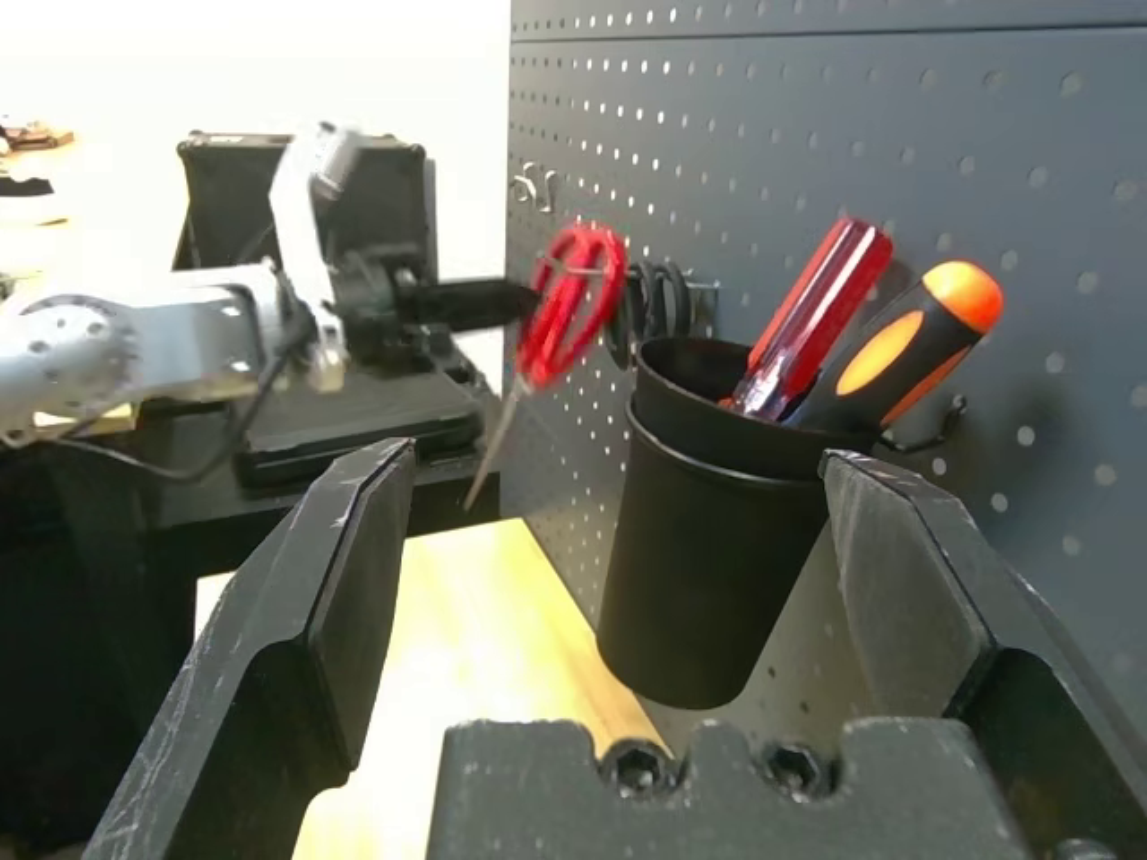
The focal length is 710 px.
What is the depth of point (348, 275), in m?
0.340
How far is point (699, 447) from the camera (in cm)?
21.1
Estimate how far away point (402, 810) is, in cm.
42.2
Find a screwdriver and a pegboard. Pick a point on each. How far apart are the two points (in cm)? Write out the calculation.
Screwdriver: at (922, 335), depth ≈ 19.0 cm
Pegboard: at (986, 138), depth ≈ 21.9 cm
Difference across the image ≈ 7.4 cm
Depth difference = 21.9 − 19.0 = 2.9 cm
Straight-line distance = √(difference across the image² + depth difference²) = √(7.4² + 2.9²) = 7.9 cm
